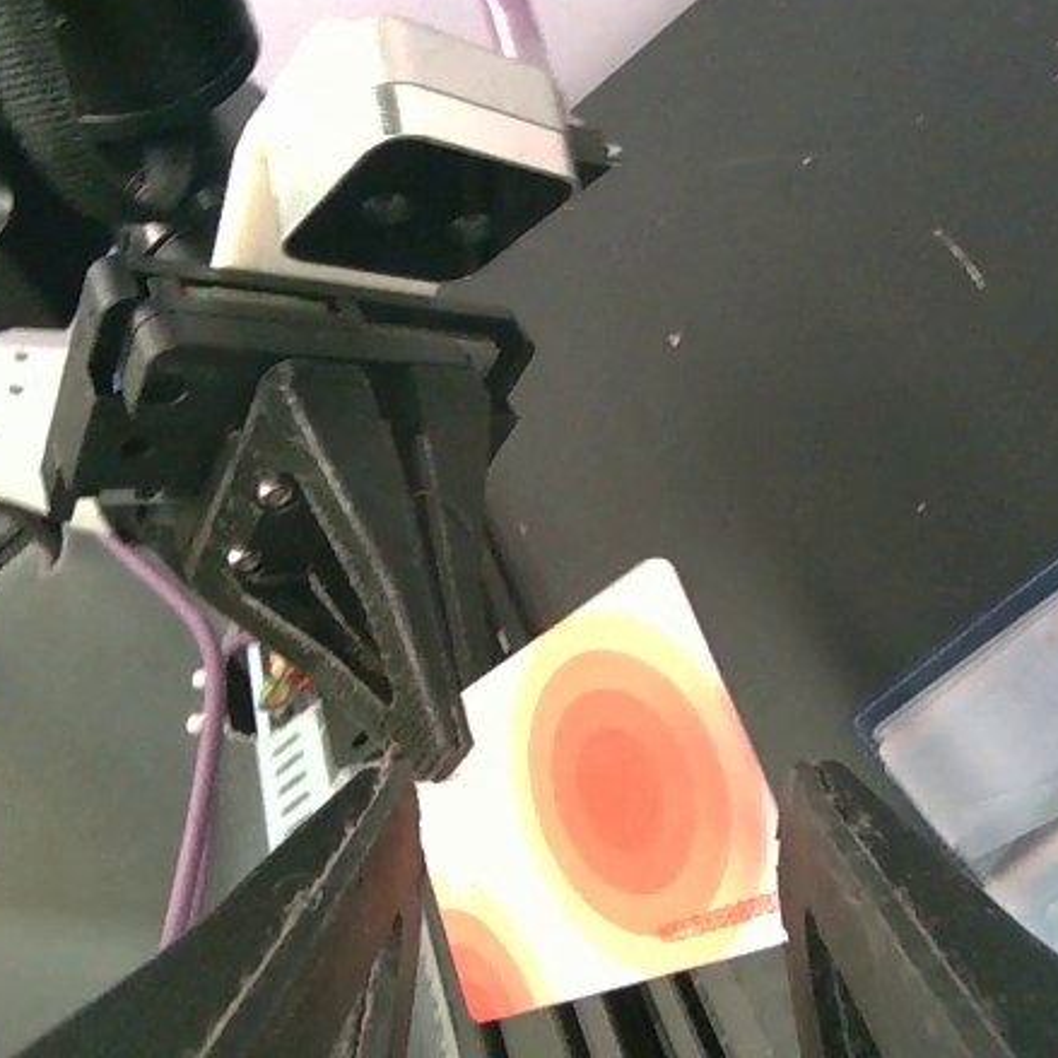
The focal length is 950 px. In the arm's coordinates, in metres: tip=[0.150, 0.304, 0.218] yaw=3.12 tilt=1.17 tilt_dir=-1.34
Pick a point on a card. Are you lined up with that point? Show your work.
Card: at (601, 830)
Where the gripper would land if lowered straight down: (756, 897)
Offset right in the picture ≈ -0.025 m
Offset up in the picture ≈ 0.014 m
Picture right, in the arm's axes = (cos(yaw), sin(yaw)) = (cos(3.12), sin(3.12)) = (-1.000, 0.022)
Picture up, in the arm's axes = (-sin(yaw), cos(yaw)) = (-0.022, -1.000)
Move = offset right × picture right + offset up × picture up = -0.025 × (-1.000, 0.022) + 0.014 × (-0.022, -1.000) = (0.025, -0.015) m
New position = tip + move = (0.150, 0.304) + (0.025, -0.015) = (0.175, 0.289) m
Distance to move = √(0.025² + (-0.015)²) = 0.029 m
Lined up (within 0.02 m)? 0.029 ≥ 0.02, so no
